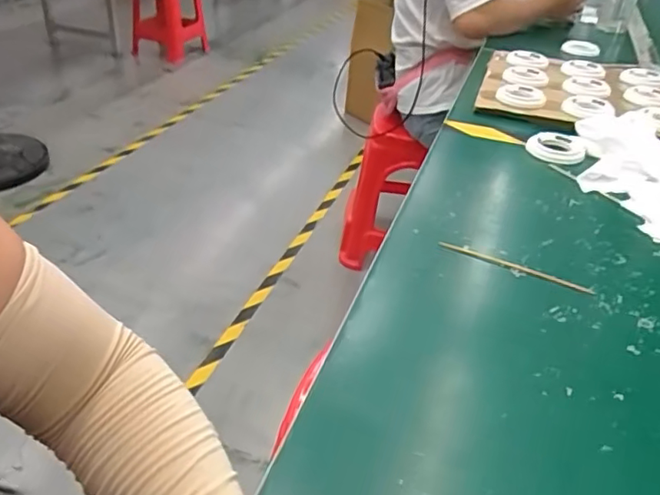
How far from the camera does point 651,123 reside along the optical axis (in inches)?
34.80

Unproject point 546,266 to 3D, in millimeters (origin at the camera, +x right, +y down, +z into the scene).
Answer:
(210, 18, 572)

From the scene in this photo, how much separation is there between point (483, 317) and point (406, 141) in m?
1.255

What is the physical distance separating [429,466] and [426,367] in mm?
90

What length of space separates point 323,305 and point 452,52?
81.2 cm

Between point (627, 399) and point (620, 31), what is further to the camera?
point (620, 31)

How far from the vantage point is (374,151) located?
1760 mm

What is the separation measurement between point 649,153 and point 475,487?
609 mm

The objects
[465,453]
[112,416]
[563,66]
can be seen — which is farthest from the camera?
[563,66]

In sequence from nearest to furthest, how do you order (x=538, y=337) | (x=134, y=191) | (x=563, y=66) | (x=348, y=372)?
1. (x=348, y=372)
2. (x=538, y=337)
3. (x=563, y=66)
4. (x=134, y=191)

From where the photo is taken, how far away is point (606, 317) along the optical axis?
514 millimetres

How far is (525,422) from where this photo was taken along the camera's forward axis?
405 millimetres

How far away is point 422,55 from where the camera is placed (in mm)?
1522

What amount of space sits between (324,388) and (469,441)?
4.11 inches

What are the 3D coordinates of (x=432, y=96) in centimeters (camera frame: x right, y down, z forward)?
(27.4, -40.4, 157.5)

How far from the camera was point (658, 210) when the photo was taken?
68.7 cm

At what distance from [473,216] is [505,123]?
293mm

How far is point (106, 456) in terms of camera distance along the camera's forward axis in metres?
0.301

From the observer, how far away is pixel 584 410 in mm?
422

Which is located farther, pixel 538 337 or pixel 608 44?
pixel 608 44

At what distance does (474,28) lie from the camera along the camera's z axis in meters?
1.361

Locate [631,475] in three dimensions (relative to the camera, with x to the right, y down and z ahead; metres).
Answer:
(0.193, 0.146, 0.377)
